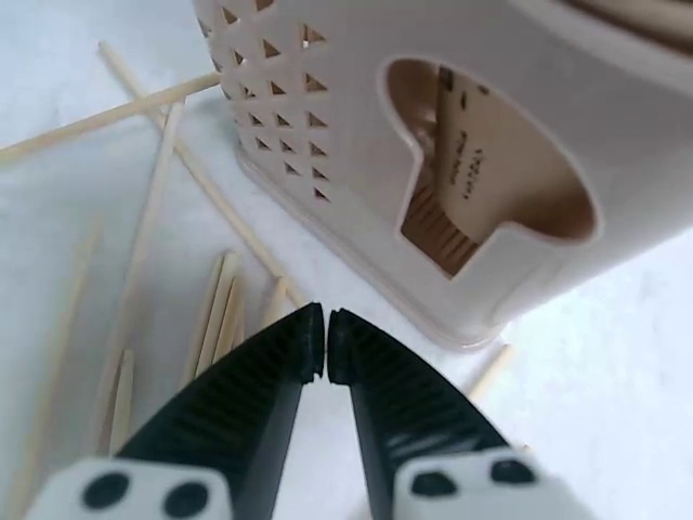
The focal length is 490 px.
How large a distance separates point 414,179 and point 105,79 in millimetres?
199

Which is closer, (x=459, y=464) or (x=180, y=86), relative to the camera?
(x=459, y=464)

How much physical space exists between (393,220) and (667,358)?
0.481ft

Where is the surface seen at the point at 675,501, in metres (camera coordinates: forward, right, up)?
(0.190, 0.125, -0.094)

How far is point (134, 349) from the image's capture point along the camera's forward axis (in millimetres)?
198

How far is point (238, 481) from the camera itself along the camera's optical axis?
0.251 ft

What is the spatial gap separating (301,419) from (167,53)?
19.6 cm

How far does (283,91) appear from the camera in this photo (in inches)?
5.56

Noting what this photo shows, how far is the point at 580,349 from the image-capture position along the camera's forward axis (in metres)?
0.210

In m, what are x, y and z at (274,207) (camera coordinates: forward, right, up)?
(0.224, -0.037, 0.024)

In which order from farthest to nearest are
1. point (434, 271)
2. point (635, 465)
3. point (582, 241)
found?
point (635, 465)
point (434, 271)
point (582, 241)

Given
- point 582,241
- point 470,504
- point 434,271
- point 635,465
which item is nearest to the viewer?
point 470,504

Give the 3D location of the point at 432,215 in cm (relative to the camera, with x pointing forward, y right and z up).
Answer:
(14.5, 2.3, 1.3)

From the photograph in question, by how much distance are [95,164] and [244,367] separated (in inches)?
6.53

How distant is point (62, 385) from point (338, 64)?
0.166m

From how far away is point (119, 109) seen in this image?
24.0cm

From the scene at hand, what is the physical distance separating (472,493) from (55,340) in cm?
18.6

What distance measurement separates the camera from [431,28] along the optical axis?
78 millimetres

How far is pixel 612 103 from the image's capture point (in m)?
0.064

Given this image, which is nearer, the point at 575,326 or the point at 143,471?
the point at 143,471

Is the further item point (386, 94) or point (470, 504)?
point (386, 94)

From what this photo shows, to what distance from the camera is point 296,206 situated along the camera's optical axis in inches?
8.43

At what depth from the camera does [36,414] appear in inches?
7.36
